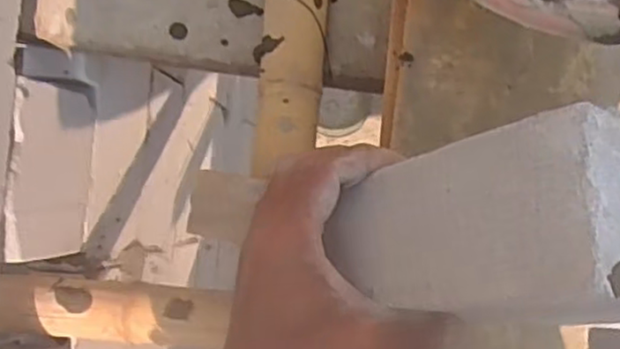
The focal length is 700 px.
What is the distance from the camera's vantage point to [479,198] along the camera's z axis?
0.312m

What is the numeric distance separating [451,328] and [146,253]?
2.271ft

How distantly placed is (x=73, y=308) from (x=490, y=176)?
624mm

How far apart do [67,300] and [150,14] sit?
0.335 meters

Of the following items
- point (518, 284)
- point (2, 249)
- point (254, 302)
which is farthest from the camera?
point (2, 249)

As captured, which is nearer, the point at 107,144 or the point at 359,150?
the point at 359,150

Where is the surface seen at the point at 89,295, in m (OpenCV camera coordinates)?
(-0.251, 0.138, 0.808)

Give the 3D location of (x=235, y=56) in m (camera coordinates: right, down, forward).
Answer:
(-0.079, -0.124, 0.739)

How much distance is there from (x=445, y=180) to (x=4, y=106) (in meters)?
0.489

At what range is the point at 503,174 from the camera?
300 mm

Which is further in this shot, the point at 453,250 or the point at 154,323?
the point at 154,323

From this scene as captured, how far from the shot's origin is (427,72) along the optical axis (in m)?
0.570

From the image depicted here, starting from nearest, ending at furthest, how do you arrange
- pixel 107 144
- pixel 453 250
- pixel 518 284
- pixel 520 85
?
pixel 518 284 → pixel 453 250 → pixel 520 85 → pixel 107 144

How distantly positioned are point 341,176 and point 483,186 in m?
0.088

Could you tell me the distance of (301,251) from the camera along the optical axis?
357mm

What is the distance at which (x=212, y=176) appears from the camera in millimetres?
647

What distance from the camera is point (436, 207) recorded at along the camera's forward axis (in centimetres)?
33.5

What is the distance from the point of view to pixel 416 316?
0.370 meters

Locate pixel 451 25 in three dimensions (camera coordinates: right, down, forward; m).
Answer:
(0.117, -0.124, 0.582)

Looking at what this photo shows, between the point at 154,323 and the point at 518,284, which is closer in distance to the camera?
the point at 518,284

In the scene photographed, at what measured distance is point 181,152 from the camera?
4.264ft

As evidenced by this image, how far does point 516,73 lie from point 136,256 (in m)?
0.675

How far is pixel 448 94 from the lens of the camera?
0.569m
